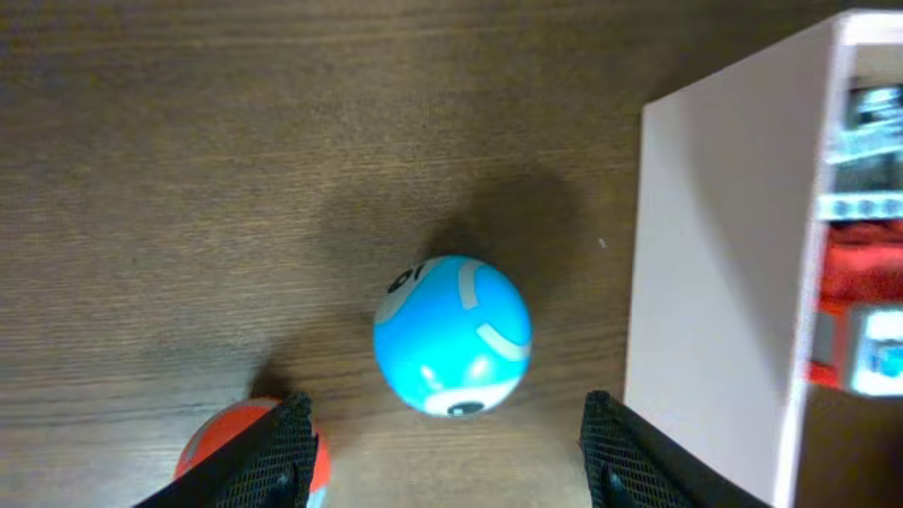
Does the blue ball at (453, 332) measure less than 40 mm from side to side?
no

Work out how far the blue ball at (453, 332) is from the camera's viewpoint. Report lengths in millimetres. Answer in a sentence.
The blue ball at (453, 332) appears at a camera distance of 153 mm.

